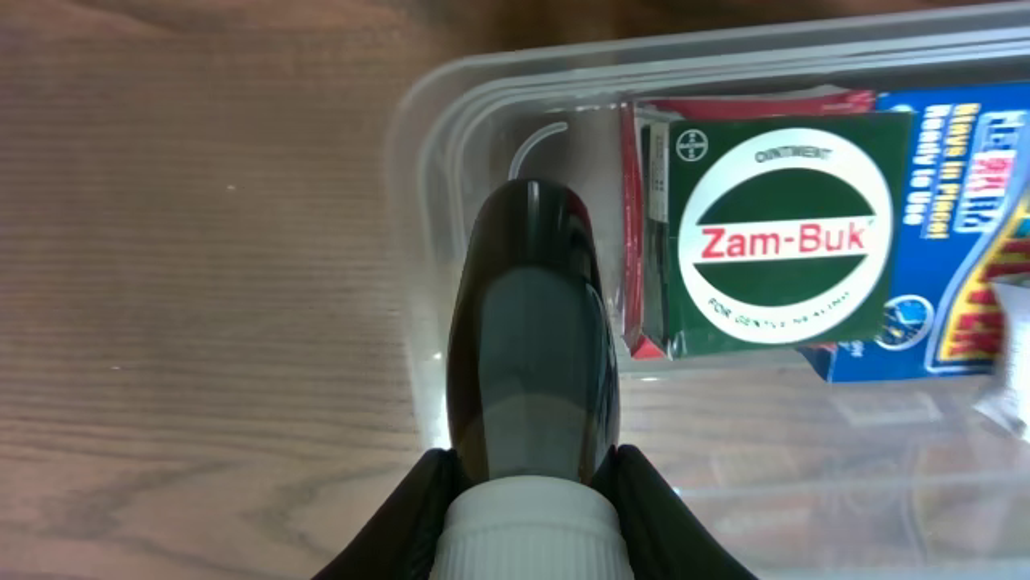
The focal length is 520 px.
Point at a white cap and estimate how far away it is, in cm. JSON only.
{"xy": [531, 526], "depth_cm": 7.1}
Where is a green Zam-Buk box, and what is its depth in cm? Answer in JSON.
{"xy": [774, 190], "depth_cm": 13.0}
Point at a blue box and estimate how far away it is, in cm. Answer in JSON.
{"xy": [963, 223], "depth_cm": 16.6}
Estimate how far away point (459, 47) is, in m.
0.181
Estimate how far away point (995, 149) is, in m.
0.159
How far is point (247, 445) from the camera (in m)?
0.237
